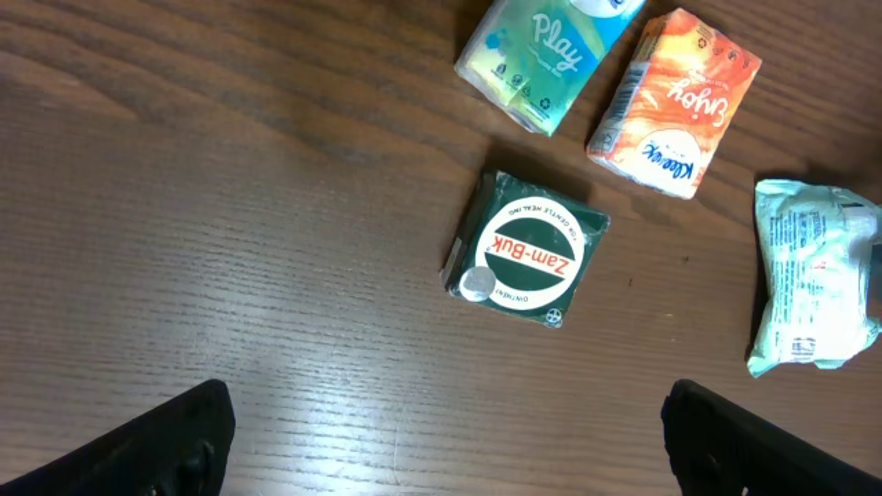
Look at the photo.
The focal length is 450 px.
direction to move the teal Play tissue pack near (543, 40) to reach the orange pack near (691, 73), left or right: right
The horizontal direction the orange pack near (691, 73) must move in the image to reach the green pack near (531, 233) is left.
